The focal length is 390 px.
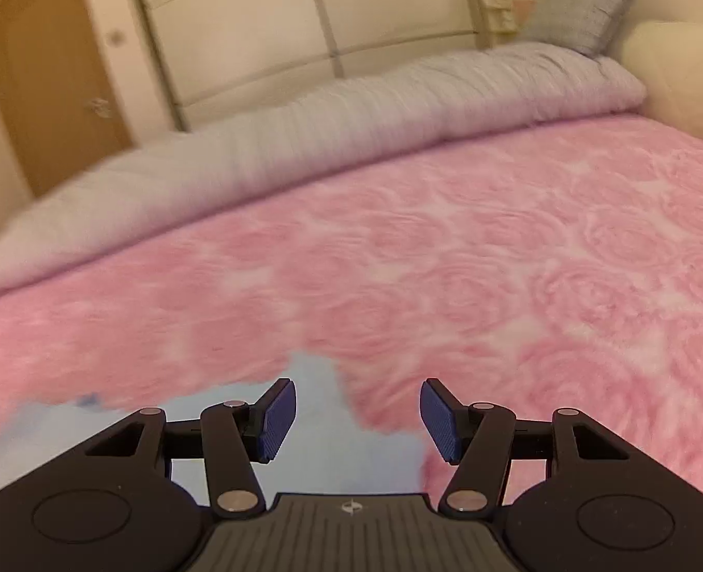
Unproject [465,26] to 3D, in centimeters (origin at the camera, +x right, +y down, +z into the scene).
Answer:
(57.2, -132.4, 158.1)

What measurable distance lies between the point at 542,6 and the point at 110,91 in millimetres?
1965

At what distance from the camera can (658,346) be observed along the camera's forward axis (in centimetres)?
21.4

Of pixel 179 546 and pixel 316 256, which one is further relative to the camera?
pixel 316 256

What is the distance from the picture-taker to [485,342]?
27.9cm

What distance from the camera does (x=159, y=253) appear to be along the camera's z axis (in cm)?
61.2

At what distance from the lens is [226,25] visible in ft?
4.855

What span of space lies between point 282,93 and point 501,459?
6.355ft

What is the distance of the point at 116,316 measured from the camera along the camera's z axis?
0.473 m

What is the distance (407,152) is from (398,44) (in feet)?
4.357

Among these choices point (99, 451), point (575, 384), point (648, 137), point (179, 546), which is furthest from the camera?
point (648, 137)

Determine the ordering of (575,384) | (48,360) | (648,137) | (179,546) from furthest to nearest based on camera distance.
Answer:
(648,137)
(48,360)
(575,384)
(179,546)

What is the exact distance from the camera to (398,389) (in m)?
0.264

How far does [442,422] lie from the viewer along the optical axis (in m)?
0.103

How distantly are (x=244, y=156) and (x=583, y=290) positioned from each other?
603 millimetres

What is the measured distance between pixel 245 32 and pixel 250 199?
137.7 cm

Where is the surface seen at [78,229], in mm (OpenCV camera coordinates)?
(-597, -131, 689)

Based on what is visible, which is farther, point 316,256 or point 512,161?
point 512,161

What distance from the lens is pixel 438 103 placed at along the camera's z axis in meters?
0.651

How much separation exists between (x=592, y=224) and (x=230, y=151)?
62.3 cm

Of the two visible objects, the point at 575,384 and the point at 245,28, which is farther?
the point at 245,28

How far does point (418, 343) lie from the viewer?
299mm

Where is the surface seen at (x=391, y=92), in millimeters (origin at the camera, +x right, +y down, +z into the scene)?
(75, -374, 678)
